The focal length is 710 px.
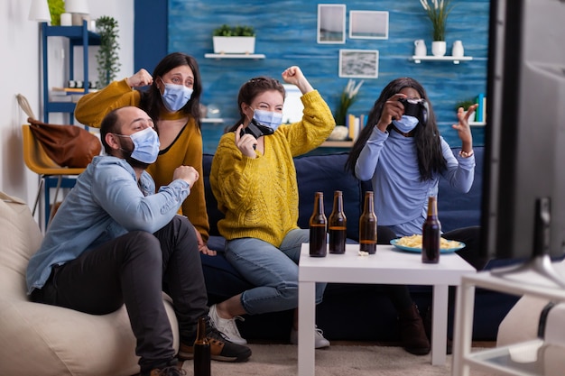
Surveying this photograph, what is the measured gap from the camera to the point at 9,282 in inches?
92.7

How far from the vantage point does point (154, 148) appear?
2.48 meters

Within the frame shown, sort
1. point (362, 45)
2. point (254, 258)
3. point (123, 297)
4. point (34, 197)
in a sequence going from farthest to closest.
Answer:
point (362, 45)
point (34, 197)
point (254, 258)
point (123, 297)

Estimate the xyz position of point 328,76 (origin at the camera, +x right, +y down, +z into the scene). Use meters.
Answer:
(0.42, -1.02, 6.48)

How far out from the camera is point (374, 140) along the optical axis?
2.96m

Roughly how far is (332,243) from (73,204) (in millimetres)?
872

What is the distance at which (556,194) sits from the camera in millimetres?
1213

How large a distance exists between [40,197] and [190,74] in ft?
6.85

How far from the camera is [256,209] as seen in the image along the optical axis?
9.24 feet

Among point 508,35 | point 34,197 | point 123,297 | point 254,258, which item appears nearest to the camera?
point 508,35

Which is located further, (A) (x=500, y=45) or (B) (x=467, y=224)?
(B) (x=467, y=224)

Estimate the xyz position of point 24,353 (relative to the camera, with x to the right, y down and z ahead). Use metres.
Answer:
(-0.77, 0.50, 2.13)

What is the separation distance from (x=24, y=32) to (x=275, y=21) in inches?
102

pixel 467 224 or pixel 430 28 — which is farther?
pixel 430 28

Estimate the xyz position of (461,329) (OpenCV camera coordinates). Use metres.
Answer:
(0.36, 0.28, 1.44)

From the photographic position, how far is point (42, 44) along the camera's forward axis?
472 centimetres

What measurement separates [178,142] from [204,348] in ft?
3.34

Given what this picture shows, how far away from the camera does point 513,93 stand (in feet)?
3.81

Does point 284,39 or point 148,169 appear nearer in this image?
point 148,169

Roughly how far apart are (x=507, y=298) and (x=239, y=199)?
115 cm

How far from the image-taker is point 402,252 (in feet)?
8.11

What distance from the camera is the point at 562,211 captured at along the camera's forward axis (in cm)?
123

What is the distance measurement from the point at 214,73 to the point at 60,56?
1659 millimetres
